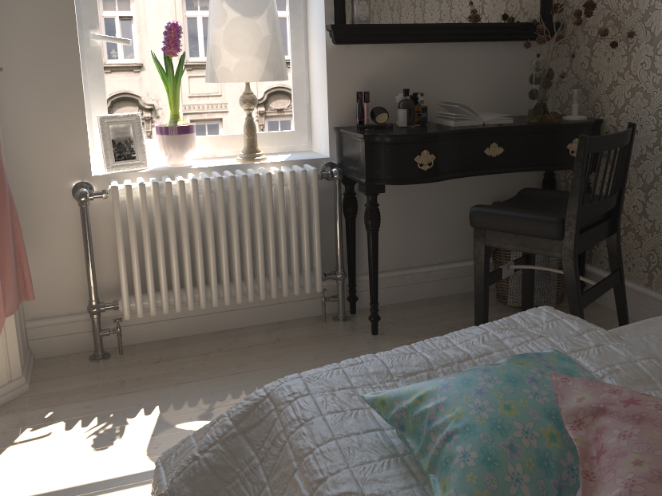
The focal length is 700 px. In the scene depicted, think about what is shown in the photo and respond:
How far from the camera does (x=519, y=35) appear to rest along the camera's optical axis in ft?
10.1

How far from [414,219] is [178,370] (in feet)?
4.01

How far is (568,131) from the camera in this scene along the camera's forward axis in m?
2.83

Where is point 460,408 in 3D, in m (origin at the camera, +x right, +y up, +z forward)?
(0.18, -0.23, 1.01)

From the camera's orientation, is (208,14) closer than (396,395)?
No

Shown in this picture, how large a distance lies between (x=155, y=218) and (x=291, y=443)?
1.61m

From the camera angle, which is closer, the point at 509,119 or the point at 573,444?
the point at 573,444

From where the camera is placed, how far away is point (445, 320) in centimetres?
302

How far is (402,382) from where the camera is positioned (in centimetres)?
135

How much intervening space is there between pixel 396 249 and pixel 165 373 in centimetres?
115

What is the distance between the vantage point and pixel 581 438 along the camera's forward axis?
903mm

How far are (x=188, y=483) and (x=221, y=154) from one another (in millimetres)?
1972

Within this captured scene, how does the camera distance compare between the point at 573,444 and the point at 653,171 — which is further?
the point at 653,171

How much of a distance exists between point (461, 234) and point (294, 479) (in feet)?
7.42

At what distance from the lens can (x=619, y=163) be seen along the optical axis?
2385mm

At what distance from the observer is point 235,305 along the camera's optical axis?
9.83ft

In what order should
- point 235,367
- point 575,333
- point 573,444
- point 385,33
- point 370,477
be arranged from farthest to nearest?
1. point 385,33
2. point 235,367
3. point 575,333
4. point 370,477
5. point 573,444

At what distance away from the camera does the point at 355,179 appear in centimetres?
277

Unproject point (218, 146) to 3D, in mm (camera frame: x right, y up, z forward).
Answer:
(-489, 444, 3061)

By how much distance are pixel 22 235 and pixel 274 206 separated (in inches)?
37.3

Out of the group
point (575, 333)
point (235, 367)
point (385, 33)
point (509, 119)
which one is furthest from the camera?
point (509, 119)

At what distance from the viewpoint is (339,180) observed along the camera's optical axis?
114 inches

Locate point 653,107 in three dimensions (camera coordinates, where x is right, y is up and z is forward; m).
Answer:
(1.26, 0.55, 2.67)
